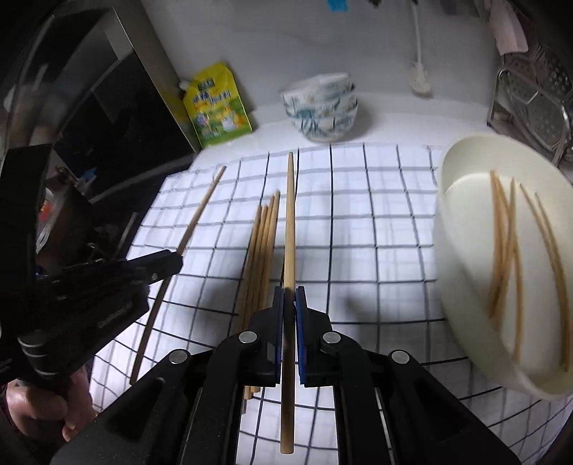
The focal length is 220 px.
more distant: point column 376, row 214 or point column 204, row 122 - Point column 204, row 122
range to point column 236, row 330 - 19.8 cm
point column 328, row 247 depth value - 22.3 cm
